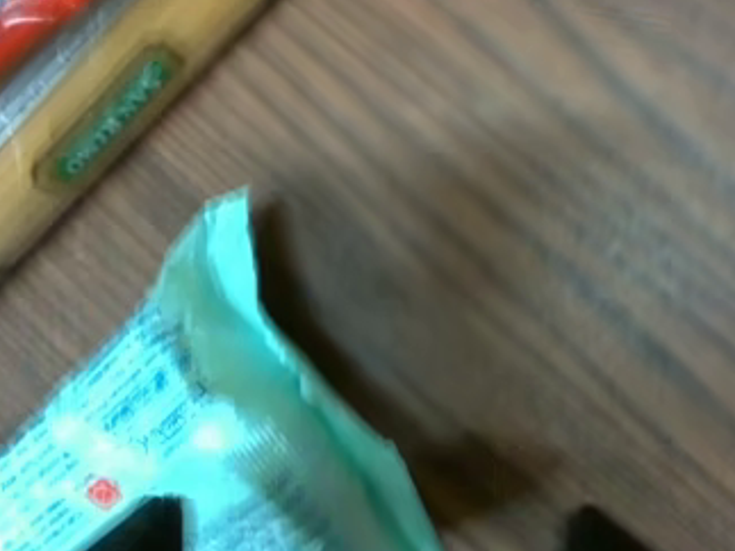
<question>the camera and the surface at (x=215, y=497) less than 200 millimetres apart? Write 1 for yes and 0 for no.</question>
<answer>1</answer>
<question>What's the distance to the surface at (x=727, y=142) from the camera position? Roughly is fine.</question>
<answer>5 inches.</answer>
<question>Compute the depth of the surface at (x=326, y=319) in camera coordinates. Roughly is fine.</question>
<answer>It's 6 inches away.</answer>
